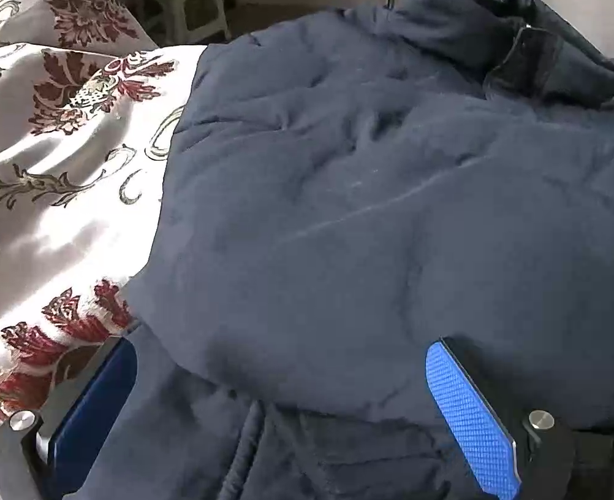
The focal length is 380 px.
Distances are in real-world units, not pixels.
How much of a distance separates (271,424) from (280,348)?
0.115 ft

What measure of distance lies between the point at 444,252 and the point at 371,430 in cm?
6.7

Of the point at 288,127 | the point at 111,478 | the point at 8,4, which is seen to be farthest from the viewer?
the point at 8,4

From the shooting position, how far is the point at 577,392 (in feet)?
0.313

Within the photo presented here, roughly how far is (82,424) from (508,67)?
353 mm

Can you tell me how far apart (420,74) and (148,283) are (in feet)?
0.761

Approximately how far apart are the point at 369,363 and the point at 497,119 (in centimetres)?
13.6

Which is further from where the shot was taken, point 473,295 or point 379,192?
point 379,192

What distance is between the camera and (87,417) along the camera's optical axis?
2.85 inches

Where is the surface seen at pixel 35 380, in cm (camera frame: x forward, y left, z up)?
(14.2, 13.1, -6.6)

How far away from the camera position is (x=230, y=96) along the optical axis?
0.194 metres

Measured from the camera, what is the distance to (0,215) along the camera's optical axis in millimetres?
184

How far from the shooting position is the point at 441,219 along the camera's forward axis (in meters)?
0.131

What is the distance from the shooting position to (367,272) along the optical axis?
0.128m

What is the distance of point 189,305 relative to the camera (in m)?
0.142

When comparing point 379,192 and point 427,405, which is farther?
point 379,192

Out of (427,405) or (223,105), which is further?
(223,105)

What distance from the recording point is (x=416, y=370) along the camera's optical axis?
0.115m

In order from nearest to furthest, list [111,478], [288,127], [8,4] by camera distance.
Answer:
1. [111,478]
2. [288,127]
3. [8,4]

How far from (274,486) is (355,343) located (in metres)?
0.061

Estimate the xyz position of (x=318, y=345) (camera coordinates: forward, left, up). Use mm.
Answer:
(123, -4, -32)

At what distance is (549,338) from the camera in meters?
0.104

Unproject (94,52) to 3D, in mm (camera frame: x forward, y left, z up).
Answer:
(340, 242, 226)
